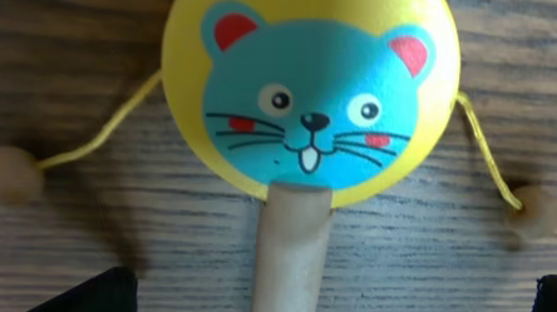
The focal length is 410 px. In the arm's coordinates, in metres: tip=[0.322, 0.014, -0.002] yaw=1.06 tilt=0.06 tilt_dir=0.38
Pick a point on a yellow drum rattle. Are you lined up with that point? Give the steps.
Yellow drum rattle: pixel (309, 72)
Spot straight below the gripper: (332, 262)
Error right in the image: about -0.005 m
Error up in the image: about 0.054 m
Image right, in the arm's axes = (cos(yaw), sin(yaw)) = (cos(1.06), sin(1.06)) = (0.489, 0.872)
Image up, in the arm's axes = (-sin(yaw), cos(yaw)) = (-0.872, 0.489)
Move = error right * image right + error up * image up = -0.005 * (0.489, 0.872) + 0.054 * (-0.872, 0.489) = (-0.050, 0.022) m
New position = tip + move = (0.322, 0.014) + (-0.050, 0.022) = (0.272, 0.036) m
Distance to move = sqrt((-0.050)^2 + 0.022^2) = 0.055 m
Lined up (within 0.02 m)? 0.055 >= 0.02, so no
